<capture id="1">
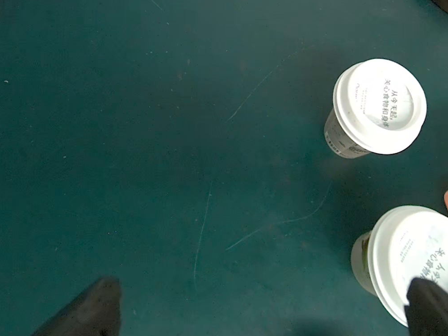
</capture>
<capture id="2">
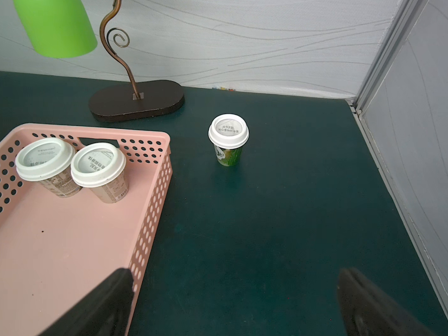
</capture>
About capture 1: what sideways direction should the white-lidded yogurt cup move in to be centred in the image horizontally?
Left.
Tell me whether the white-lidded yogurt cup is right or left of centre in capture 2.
Left.
